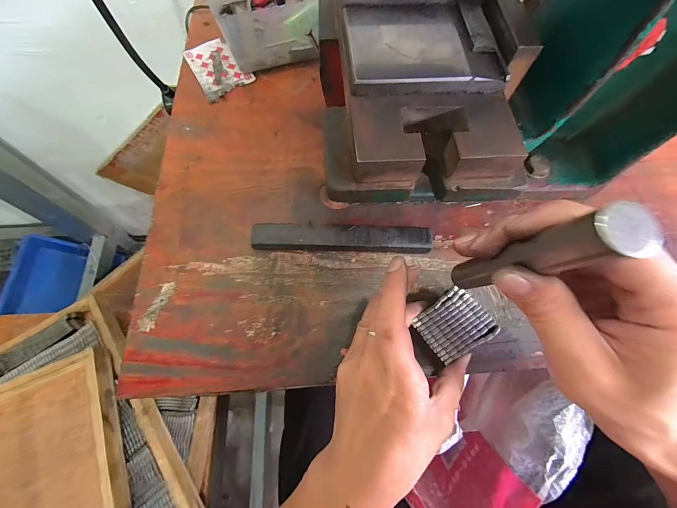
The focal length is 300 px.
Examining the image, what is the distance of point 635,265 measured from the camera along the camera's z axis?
4.25 inches

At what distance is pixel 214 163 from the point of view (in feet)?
0.965

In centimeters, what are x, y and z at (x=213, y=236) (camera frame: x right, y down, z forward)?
(-10.9, -1.5, 26.1)

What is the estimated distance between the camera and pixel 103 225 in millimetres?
891

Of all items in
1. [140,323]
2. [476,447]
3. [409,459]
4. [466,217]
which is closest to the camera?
[409,459]

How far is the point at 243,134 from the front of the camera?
0.308 metres

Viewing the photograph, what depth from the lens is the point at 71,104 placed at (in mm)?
544

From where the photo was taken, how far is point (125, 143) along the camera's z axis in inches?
24.55

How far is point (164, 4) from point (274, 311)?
1.579 ft

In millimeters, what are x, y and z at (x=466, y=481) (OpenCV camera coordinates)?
(166, 296, 387)

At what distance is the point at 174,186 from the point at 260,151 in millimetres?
88

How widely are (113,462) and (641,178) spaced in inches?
24.37

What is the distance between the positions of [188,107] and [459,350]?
1.155 ft

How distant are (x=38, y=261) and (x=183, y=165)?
933 millimetres

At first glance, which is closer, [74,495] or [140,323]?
[140,323]

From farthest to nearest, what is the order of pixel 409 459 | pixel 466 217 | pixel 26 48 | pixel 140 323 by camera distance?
pixel 26 48 → pixel 466 217 → pixel 140 323 → pixel 409 459

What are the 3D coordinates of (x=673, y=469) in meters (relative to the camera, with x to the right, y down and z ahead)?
(0.153, 0.098, 0.136)

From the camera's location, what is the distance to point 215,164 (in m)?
0.293

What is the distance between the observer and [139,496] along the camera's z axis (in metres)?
0.327

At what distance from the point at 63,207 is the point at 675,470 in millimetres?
1100

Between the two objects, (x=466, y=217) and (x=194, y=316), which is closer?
(x=194, y=316)

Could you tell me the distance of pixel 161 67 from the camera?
0.477m

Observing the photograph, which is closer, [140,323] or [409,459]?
[409,459]
